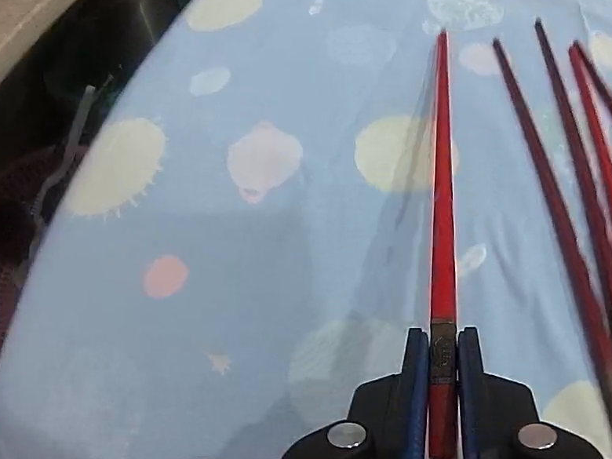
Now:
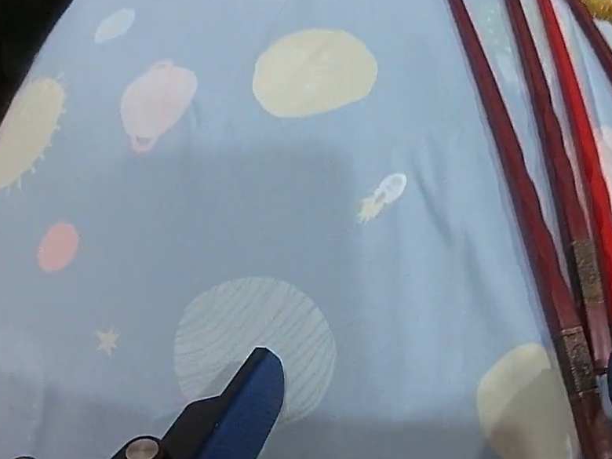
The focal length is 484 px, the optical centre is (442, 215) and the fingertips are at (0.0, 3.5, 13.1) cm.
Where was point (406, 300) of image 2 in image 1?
[489, 344]
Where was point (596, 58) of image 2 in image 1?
out of view
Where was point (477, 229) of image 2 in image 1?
[542, 293]
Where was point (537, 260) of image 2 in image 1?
[586, 318]
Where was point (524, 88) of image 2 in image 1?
[575, 181]
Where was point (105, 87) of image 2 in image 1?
[207, 137]
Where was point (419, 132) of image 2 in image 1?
[495, 212]
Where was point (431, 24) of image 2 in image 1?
[498, 119]
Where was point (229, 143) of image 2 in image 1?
[335, 205]
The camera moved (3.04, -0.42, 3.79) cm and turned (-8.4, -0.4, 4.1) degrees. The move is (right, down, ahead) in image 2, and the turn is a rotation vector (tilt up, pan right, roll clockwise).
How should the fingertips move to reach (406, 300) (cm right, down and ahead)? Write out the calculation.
Same point in image 1: (489, 344)
Lens distortion: small
Without the rotation = (489, 344) rotated by (8.4, 0.4, -4.1) degrees = (497, 267)
Shift in x = 497 - 406 = 91 px
Pixels from centre = 497 - 442 = 55 px
Depth = (focal length × move right - pixels from centre × move ahead) / shift = (484 × 3.04 - 55 × 3.79) / 91 = (1471.36 - 208.45) / 91 = 1262.91 / 91 = 13.9 cm
Right of the camera = (x - centre x) × depth / focal length = (406 - 442) × 13.9 / 484 = -1.0 cm
Down from the camera = (y - centre y) × depth / focal length = (300 - 215) × 13.9 / 484 = 2.4 cm
From the fingertips = (right, down, depth) - fingertips = (-1.0, 2.4, 13.9) - (0.0, 3.5, 13.1) = (-1.0, -1.1, 0.8) cm
Would closing now pinch that exact spot? maybe
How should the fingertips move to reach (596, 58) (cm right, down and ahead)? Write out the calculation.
Same point in image 1: out of view, so can't triangulate
Depth ≈ 18.8 cm
Right of the camera ≈ 6.5 cm
Down from the camera ≈ -6.6 cm
From the fingertips = (right, down, depth) - fingertips = (6.5, -6.6, 18.8) - (0.0, 3.5, 13.1) = (6.5, -10.1, 5.7) cm
Would closing now pinch that exact spot? no
